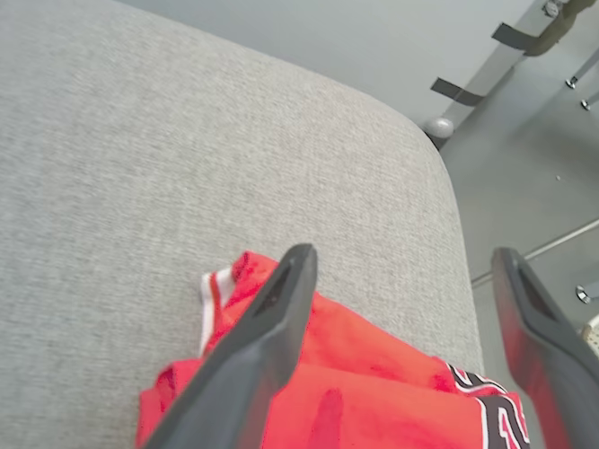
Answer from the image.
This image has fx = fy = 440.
Q: Depth comparison between point (542, 201) and point (290, 4): which is farther?
A: Point (542, 201) is further away.
Q: how far away is point (170, 300) from the camera in this shot
Measure in inches.
A: Approximately 8.6 in.
Q: Work out how far point (347, 415) is from point (170, 300). Measure in inches.
A: About 3.8 in, straight-line.
Q: Is it the case that point (521, 171) is closer to the camera than point (347, 415)? True or false?
A: False
Q: What distance separates point (563, 195) from the camera (inches)?
A: Roughly 44.5 in from the viewpoint.
Q: From this vantage point, how far off is point (358, 64) (inches)?
A: That's 20.3 in.
